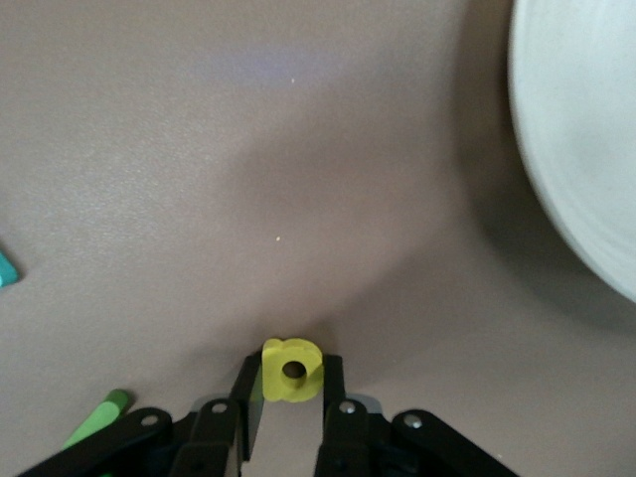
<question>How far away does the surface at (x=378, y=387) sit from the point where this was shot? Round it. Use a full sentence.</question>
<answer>In this image, the depth of the surface at (x=378, y=387) is roughly 16 cm.</answer>
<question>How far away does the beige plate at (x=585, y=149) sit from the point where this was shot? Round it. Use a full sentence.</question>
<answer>In this image, the depth of the beige plate at (x=585, y=149) is roughly 14 cm.</answer>
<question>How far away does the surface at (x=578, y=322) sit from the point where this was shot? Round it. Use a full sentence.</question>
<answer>In this image, the depth of the surface at (x=578, y=322) is roughly 16 cm.</answer>
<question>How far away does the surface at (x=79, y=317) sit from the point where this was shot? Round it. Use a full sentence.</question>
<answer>In this image, the depth of the surface at (x=79, y=317) is roughly 15 cm.</answer>
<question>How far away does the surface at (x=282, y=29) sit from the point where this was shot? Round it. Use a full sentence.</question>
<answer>In this image, the depth of the surface at (x=282, y=29) is roughly 13 cm.</answer>
